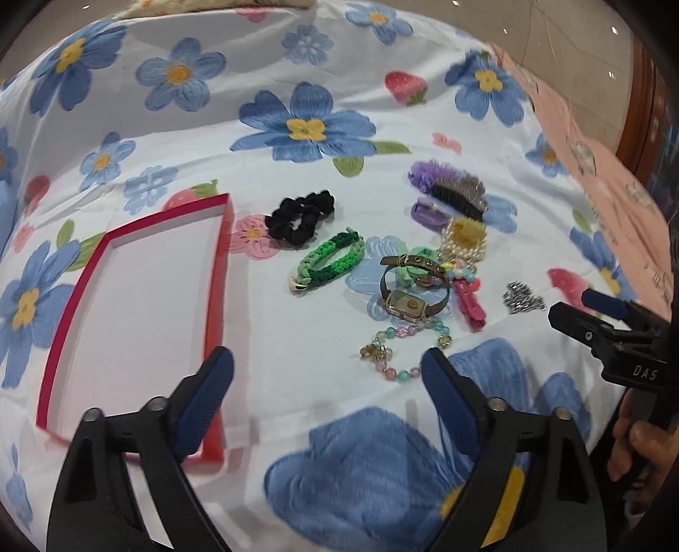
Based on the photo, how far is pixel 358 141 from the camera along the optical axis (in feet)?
1.452

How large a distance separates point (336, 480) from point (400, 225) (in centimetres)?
26.2

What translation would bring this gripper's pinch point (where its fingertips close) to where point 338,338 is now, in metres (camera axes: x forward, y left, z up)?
(0.071, -0.009, -0.011)

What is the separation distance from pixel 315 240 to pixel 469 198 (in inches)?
8.47

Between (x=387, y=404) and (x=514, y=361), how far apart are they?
0.369ft

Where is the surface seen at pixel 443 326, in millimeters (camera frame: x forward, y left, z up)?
(204, -98, -40)

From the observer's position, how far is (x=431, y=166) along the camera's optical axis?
0.354 metres

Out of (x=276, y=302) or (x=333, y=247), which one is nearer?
(x=276, y=302)

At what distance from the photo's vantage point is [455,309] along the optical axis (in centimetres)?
21.8

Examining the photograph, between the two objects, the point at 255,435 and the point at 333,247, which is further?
the point at 333,247

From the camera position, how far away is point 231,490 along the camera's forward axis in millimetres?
104

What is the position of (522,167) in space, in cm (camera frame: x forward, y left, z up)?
(44.8, -45.9, 26.2)

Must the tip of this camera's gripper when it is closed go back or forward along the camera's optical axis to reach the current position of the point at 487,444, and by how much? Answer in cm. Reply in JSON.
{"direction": "back", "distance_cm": 7.8}

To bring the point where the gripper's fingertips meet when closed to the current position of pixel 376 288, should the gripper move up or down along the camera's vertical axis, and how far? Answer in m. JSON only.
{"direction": "up", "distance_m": 0.026}

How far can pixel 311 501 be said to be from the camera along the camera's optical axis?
0.106m

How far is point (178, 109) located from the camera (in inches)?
14.63

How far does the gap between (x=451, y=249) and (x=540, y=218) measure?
10.36 inches

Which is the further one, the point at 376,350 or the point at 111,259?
the point at 111,259

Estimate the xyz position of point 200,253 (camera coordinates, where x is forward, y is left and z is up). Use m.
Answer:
(0.266, 0.141, 0.029)

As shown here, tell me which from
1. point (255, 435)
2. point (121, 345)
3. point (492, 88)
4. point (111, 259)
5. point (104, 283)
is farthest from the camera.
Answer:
point (492, 88)

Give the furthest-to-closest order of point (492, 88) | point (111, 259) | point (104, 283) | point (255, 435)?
point (492, 88) → point (111, 259) → point (104, 283) → point (255, 435)

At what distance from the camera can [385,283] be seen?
0.763 feet

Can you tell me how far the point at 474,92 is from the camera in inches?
18.54

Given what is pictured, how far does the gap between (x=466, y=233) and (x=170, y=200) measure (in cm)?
40.7

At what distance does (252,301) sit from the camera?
0.735ft

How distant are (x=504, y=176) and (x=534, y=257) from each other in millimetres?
308

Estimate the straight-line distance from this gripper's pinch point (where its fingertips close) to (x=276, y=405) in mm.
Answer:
69
